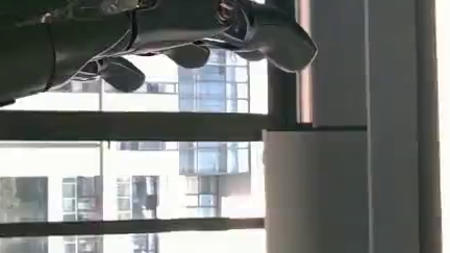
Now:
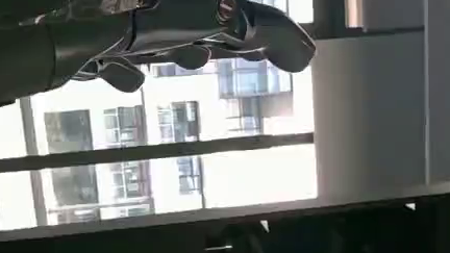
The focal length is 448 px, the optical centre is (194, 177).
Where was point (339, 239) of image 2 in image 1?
out of view
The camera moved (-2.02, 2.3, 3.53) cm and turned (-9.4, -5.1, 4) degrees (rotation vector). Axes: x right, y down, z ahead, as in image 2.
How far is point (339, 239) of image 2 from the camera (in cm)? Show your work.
In image 1: out of view, so can't triangulate
Depth by eye ≈ 36.3 cm
